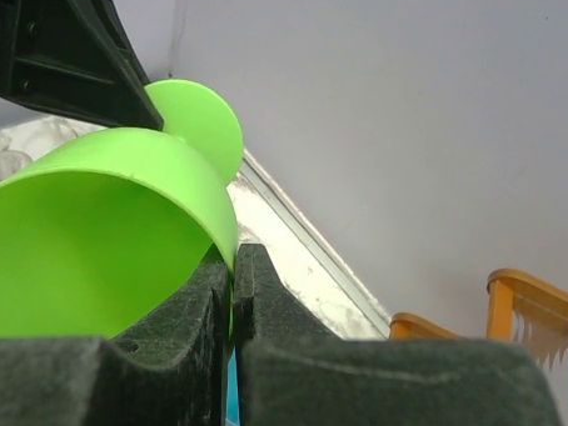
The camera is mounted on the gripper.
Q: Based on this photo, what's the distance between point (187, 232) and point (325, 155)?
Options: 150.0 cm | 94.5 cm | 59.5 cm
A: 59.5 cm
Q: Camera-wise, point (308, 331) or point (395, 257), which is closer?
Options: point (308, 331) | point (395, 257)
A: point (308, 331)
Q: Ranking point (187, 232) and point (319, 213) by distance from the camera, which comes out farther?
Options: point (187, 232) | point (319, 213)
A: point (319, 213)
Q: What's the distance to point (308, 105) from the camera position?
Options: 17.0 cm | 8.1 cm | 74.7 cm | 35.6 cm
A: 74.7 cm
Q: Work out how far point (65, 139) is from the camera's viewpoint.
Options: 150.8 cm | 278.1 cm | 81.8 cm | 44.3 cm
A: 81.8 cm
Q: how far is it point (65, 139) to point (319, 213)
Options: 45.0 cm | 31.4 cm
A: 45.0 cm
